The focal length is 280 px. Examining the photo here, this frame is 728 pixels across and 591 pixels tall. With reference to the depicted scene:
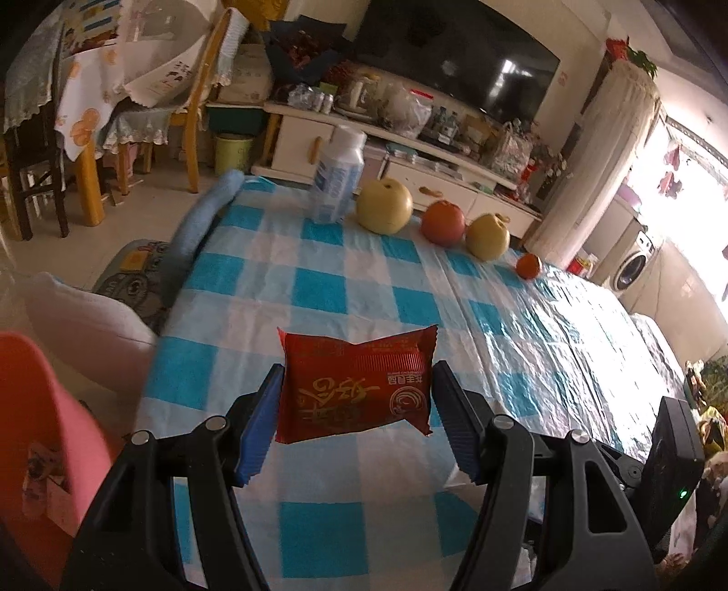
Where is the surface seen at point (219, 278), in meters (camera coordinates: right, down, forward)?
(-0.138, -0.018, 0.251)

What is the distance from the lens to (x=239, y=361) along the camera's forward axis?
0.200 m

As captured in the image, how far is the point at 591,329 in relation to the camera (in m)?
0.441

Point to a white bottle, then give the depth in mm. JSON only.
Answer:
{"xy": [339, 181], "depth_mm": 331}

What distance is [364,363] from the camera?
0.117 meters

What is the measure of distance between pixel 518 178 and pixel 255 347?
1764 mm

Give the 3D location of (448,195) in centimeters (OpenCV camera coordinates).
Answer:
(49.5, -56.2, 142.5)

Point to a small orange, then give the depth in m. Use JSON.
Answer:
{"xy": [528, 266], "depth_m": 0.458}

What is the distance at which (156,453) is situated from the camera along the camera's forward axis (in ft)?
0.184

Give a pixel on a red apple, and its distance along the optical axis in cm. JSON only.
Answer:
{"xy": [442, 223], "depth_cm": 41.0}

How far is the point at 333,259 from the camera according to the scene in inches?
12.87

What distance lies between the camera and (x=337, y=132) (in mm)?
298

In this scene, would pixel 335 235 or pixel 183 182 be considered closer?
pixel 335 235

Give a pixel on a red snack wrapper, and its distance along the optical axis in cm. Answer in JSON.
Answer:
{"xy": [357, 387], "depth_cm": 11.0}

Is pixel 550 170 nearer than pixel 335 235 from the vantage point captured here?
No

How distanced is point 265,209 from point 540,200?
195.7 centimetres

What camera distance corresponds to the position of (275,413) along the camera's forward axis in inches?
3.81

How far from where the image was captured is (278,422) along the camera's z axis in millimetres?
103

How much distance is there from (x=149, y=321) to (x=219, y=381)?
325 mm

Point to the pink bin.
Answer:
[41,409]

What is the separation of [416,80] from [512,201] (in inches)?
36.75

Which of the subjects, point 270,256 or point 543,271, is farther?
point 543,271
